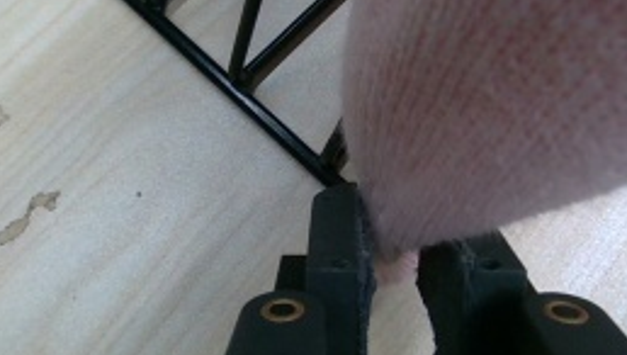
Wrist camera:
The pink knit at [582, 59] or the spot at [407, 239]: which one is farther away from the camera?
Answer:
The spot at [407, 239].
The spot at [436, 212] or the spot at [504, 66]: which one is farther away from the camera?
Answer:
The spot at [436, 212].
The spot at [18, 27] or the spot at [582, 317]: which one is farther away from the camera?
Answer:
The spot at [18, 27].
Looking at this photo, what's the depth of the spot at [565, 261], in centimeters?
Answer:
13.1cm.
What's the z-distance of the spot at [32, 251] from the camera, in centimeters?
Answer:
13.3cm.
